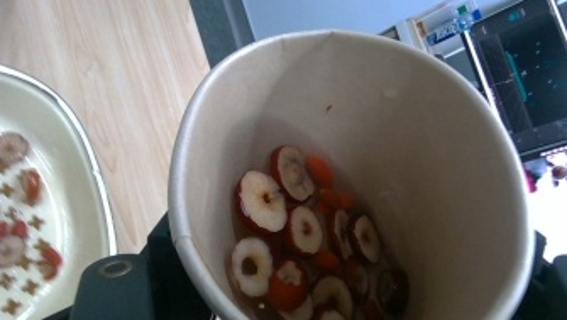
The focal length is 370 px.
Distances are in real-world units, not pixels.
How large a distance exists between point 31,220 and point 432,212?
197mm

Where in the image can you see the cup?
(354, 200)

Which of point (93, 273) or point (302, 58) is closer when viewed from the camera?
point (93, 273)

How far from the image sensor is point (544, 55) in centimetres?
145.7

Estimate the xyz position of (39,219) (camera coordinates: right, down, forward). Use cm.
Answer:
(-12.9, 3.2, 19.7)

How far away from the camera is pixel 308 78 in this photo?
0.110 m

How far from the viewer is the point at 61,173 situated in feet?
0.679

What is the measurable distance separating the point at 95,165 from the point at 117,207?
0.157 meters

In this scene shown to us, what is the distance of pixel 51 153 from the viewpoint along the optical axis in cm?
20.6

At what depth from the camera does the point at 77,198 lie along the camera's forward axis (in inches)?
8.11

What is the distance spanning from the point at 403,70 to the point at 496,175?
0.037m

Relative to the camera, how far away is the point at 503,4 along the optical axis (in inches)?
57.76

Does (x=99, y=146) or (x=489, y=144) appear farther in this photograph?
(x=99, y=146)

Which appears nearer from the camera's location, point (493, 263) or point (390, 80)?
point (493, 263)

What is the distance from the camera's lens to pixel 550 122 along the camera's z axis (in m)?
1.463

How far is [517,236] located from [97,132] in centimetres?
36.4

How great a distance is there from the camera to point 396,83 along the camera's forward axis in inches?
4.14

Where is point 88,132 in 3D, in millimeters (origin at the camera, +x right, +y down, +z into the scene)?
(-181, -25, 349)
